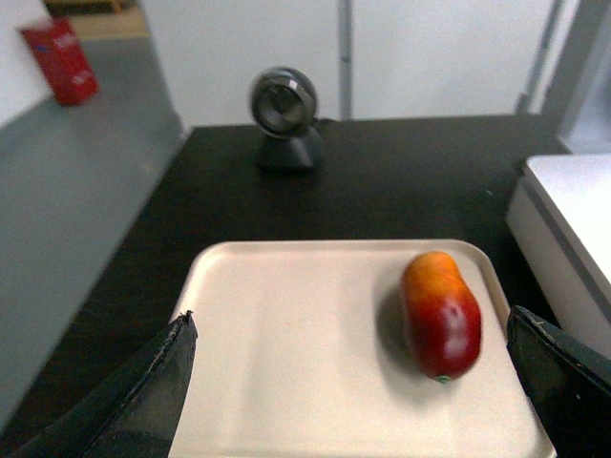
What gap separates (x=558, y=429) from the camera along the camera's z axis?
0.271ft

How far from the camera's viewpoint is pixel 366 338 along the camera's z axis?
339mm

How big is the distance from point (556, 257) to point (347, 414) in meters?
0.213

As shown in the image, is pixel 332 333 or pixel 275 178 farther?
pixel 275 178

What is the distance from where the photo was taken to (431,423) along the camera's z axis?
11.10 inches

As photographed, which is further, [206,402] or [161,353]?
[206,402]

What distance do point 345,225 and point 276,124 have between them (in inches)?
7.00

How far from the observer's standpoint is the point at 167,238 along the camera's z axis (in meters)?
0.467

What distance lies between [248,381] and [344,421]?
0.278 ft

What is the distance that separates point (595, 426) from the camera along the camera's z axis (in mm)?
73

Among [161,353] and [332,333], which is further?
[332,333]

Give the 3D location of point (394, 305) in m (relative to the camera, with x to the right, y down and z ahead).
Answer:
(0.074, 0.065, 0.362)

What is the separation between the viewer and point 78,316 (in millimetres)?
383

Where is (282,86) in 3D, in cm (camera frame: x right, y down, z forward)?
(-4.4, -19.3, 48.9)

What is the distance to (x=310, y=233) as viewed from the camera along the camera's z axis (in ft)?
1.487

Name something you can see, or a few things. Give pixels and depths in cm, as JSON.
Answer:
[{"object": "flat beige plastic tray", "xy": [287, 325], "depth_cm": 35.6}]

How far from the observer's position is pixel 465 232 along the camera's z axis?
431 millimetres

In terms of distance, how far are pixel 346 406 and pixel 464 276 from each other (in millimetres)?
176
